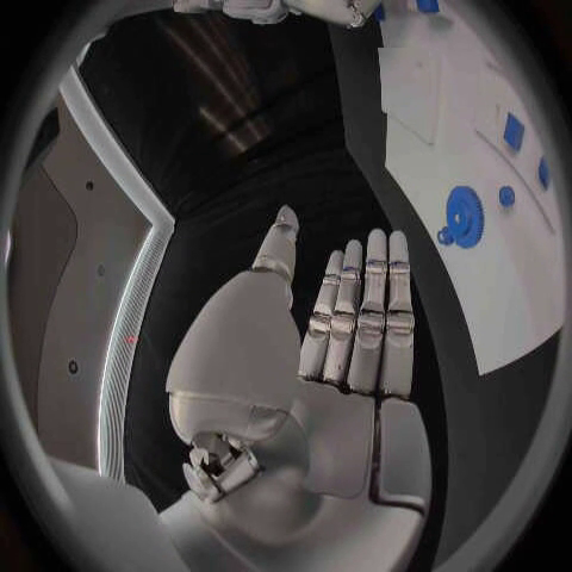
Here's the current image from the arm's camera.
the surface at x=358, y=194 depth value: 0.944 m
greater camera distance (the surface at x=426, y=268, the surface at x=375, y=148): the surface at x=375, y=148
the surface at x=308, y=117 depth (from camera): 1.025 m
range to the surface at x=359, y=211: 0.896 m
distance from camera to the surface at x=302, y=187: 1.141 m
